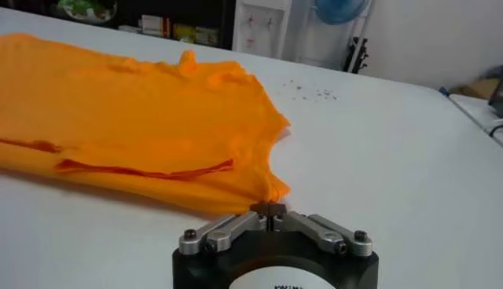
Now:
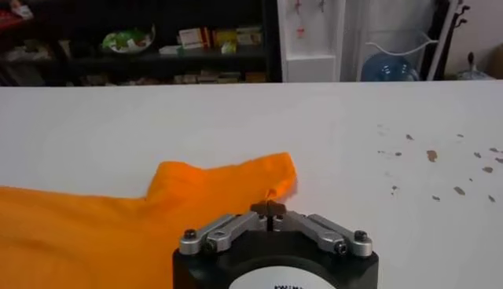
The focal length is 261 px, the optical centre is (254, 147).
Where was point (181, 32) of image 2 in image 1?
[143, 17]
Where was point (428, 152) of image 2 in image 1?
[298, 86]
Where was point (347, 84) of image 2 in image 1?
[269, 58]
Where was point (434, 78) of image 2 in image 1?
hidden
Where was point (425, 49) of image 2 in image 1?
hidden
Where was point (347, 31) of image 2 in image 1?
[287, 52]
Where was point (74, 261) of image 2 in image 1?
[103, 91]
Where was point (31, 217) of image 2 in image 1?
[65, 73]
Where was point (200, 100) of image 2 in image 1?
[175, 47]
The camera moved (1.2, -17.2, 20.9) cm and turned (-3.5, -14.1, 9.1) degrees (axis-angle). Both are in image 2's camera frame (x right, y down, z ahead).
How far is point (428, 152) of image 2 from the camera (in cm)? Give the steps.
In image 1: (298, 86)
Lens distortion: small
Without the rotation = (298, 86) rotated by (3.5, 14.1, -9.1) degrees = (357, 52)
Parallax in y = 52 - 152 = -100 px
Pixels from centre = 52 - 147 = -95 px
Depth = (focal length · move down - pixels from centre · move ahead) / parallax = (261 · (-17.2) - (-95) · 20.9) / (-100) = (-4489.2 - (-1985.5)) / (-100) = -2503.7 / (-100) = 25.0 cm
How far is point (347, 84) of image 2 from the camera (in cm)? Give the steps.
In image 1: (269, 58)
Lens distortion: small
Without the rotation = (269, 58) rotated by (3.5, 14.1, -9.1) degrees = (320, 29)
Parallax in y = 29 - 84 = -55 px
Pixels from centre = 29 - 147 = -118 px
Depth = (focal length · move down - pixels from centre · move ahead) / parallax = (261 · (-17.2) - (-118) · 20.9) / (-55) = (-4489.2 - (-2466.2)) / (-55) = -2023 / (-55) = 36.8 cm
